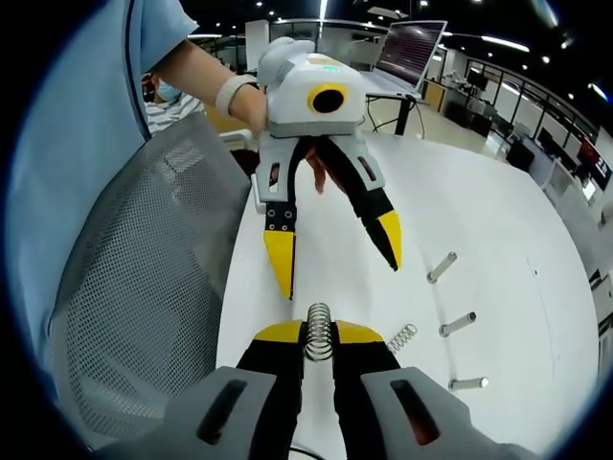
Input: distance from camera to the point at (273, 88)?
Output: The distance between the lens and the point at (273, 88) is 122 mm.
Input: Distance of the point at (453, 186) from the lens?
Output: The point at (453, 186) is at a depth of 377 mm.
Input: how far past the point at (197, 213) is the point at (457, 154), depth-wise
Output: The depth of the point at (457, 154) exceeds that of the point at (197, 213) by 249 mm.
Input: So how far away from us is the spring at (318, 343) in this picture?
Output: Along the camera's viewing axis, the spring at (318, 343) is 103 mm out.
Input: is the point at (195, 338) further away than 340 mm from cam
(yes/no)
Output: no
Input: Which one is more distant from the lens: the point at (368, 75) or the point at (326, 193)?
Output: Between the point at (368, 75) and the point at (326, 193), the more distant from the lens is the point at (368, 75).
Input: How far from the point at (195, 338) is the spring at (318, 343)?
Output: The spring at (318, 343) and the point at (195, 338) sit about 183 mm from each other.
